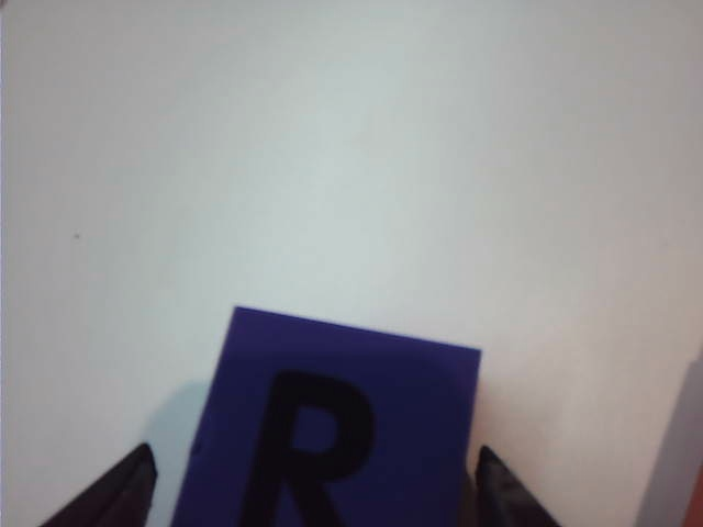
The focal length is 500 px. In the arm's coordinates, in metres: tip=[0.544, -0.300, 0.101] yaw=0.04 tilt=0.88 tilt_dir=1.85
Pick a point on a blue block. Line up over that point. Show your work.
Blue block: pixel (335, 425)
Where the gripper would land: (312, 464)
Offset right in the picture ≈ 0.006 m
Offset up in the picture ≈ 0.007 m
Picture right, in the arm's axes = (cos(yaw), sin(yaw)) = (cos(0.04), sin(0.04)) = (0.999, 0.040)
Picture up, in the arm's axes = (-sin(yaw), cos(yaw)) = (-0.040, 0.999)
Move = offset right × picture right + offset up × picture up = 0.006 × (0.999, 0.040) + 0.007 × (-0.040, 0.999) = (0.006, 0.007) m
New position = tip + move = (0.544, -0.300) + (0.006, 0.007) = (0.550, -0.293) m
Length of the move = √(0.006² + 0.007²) = 0.009 m
Lined up already (within 0.02 m)? 0.009 < 0.02, so yes
